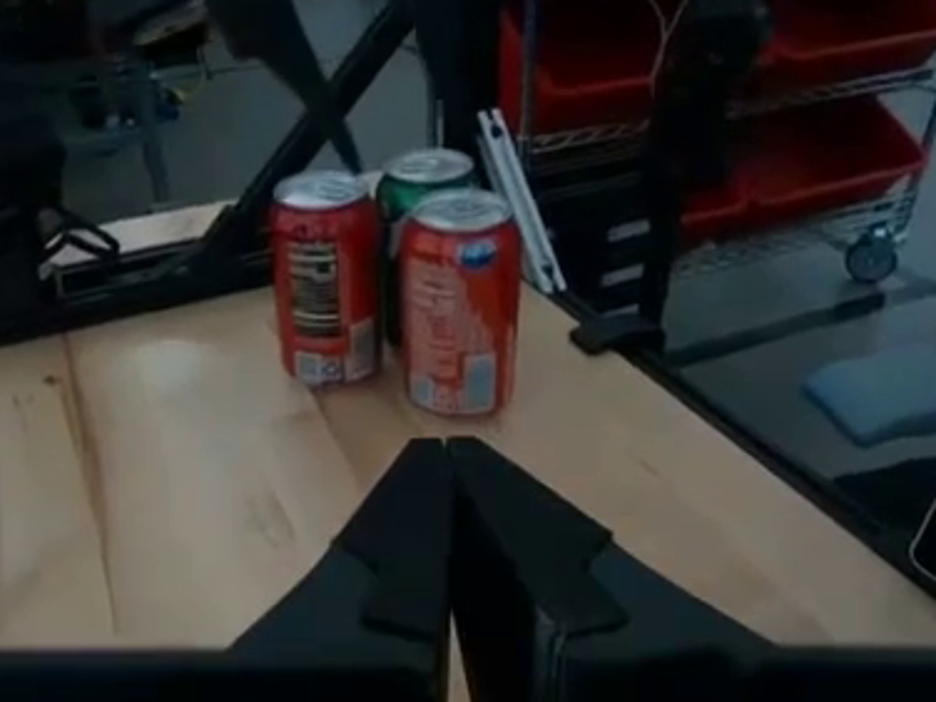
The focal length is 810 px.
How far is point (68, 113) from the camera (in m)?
3.39
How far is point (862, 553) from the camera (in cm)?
37.5
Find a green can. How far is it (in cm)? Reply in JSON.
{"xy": [431, 170], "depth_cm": 47.9}
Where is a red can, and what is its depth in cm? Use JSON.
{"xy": [459, 237], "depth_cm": 41.4}
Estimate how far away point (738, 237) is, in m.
2.11
